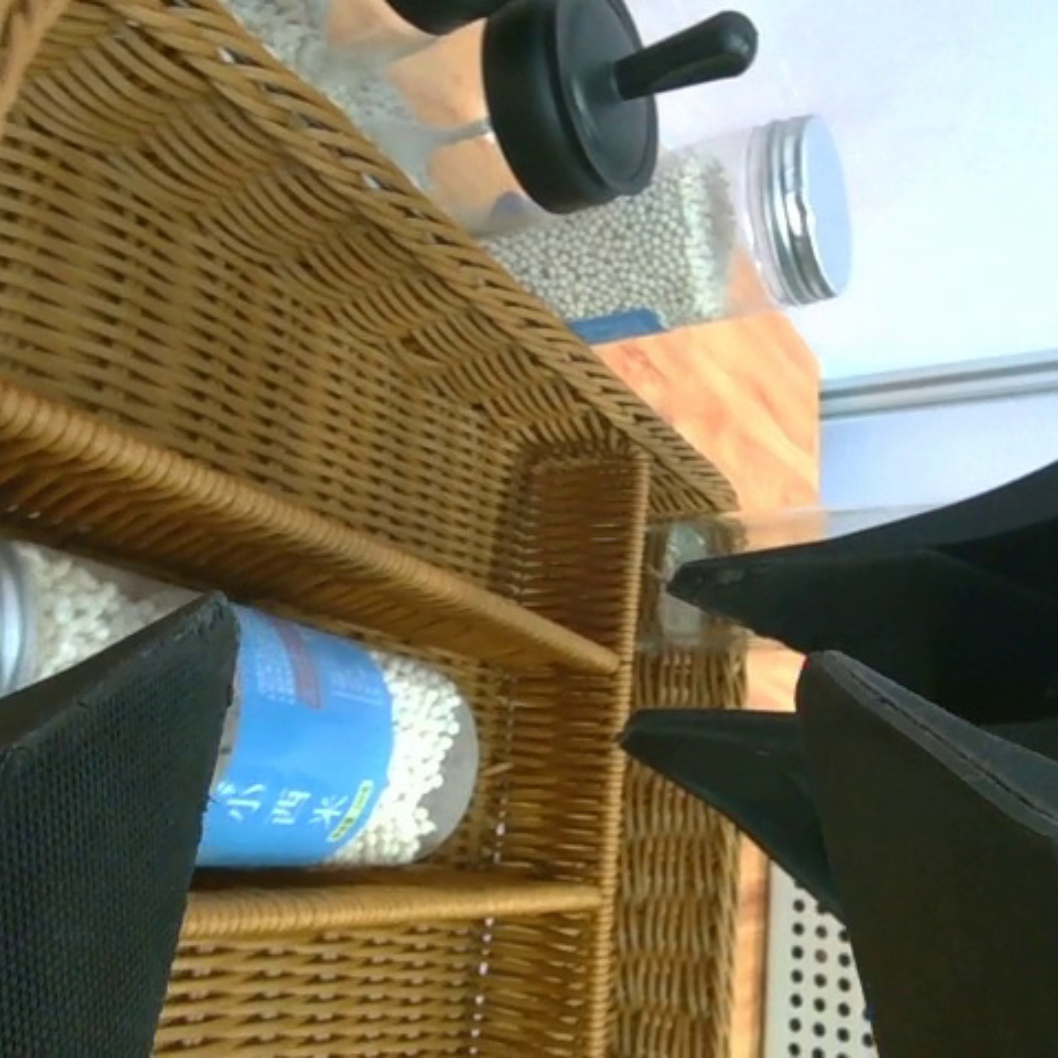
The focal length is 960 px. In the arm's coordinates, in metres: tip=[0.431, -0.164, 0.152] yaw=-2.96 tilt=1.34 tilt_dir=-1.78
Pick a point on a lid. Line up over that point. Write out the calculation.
Lid: at (799, 155)
Going straight down, the gripper lands at: (39, 683)
Offset right in the picture ≈ 0.128 m
Offset up in the picture ≈ 0.165 m
Picture right, in the arm's axes = (cos(yaw), sin(yaw)) = (cos(-2.96), sin(-2.96)) = (-0.984, -0.181)
Picture up, in the arm's axes = (-sin(yaw), cos(yaw)) = (0.181, -0.984)
Move = offset right × picture right + offset up × picture up = 0.128 × (-0.984, -0.181) + 0.165 × (0.181, -0.984) = (-0.096, -0.186) m
Target = tip + move = (0.431, -0.164) + (-0.096, -0.186) = (0.335, -0.350) m
Distance to move = √((-0.096)² + (-0.186)²) = 0.209 m
Lined up before the move (within 0.02 m)? 0.209 ≥ 0.02, so no
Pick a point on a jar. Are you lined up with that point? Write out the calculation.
Jar: at (726, 243)
Going straight down, the gripper lands at: (39, 683)
Offset right in the picture ≈ 0.132 m
Offset up in the picture ≈ 0.144 m
Picture right, in the arm's axes = (cos(yaw), sin(yaw)) = (cos(-2.96), sin(-2.96)) = (-0.984, -0.181)
Picture up, in the arm's axes = (-sin(yaw), cos(yaw)) = (0.181, -0.984)
Move = offset right × picture right + offset up × picture up = 0.132 × (-0.984, -0.181) + 0.144 × (0.181, -0.984) = (-0.104, -0.166) m
Target = tip + move = (0.431, -0.164) + (-0.104, -0.166) = (0.327, -0.330) m
Distance to move = √((-0.104)² + (-0.166)²) = 0.196 m
Lined up (within 0.02 m)? 0.196 ≥ 0.02, so no
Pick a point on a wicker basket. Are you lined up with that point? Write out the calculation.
Wicker basket: at (128, 329)
Going straight down, the gripper lands at: (39, 683)
Offset right in the picture ≈ 0.009 m
Offset up in the picture ≈ 0.091 m
Picture right, in the arm's axes = (cos(yaw), sin(yaw)) = (cos(-2.96), sin(-2.96)) = (-0.984, -0.181)
Picture up, in the arm's axes = (-sin(yaw), cos(yaw)) = (0.181, -0.984)
Move = offset right × picture right + offset up × picture up = 0.009 × (-0.984, -0.181) + 0.091 × (0.181, -0.984) = (0.008, -0.091) m
Target = tip + move = (0.431, -0.164) + (0.008, -0.091) = (0.439, -0.255) m
Distance to move = √(0.008² + (-0.091)²) = 0.091 m
Lined up (within 0.02 m)? 0.091 ≥ 0.02, so no
